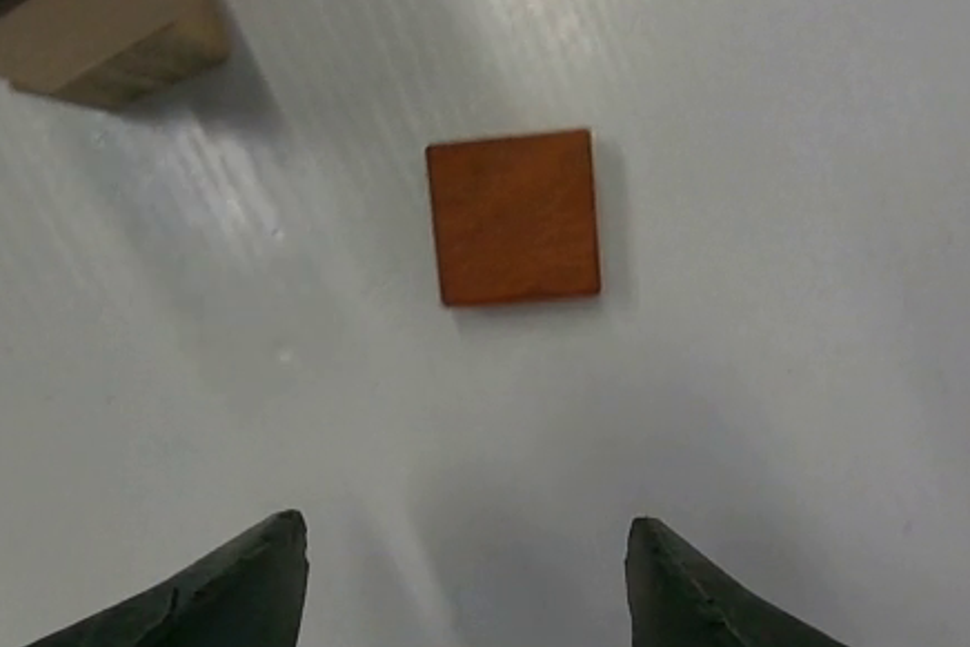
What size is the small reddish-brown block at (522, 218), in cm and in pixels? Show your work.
Actual size ≈ 2.9 cm
Edges: (433, 227), (595, 212)
Size in pixels = √((595 − 433)² + (227 − 212)²) = 163 px
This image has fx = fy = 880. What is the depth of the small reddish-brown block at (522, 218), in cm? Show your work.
Distance = focal length × actual size / size in pixels = 880 × 2.9 / 163 = 15.7 cm
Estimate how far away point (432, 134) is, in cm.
16.9
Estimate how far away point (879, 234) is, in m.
0.17
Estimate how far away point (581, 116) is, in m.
0.17
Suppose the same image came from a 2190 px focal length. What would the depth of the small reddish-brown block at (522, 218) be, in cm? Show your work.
Distance = focal length × actual size / size in pixels = 2190 × 2.9 / 163 = 39.0 cm
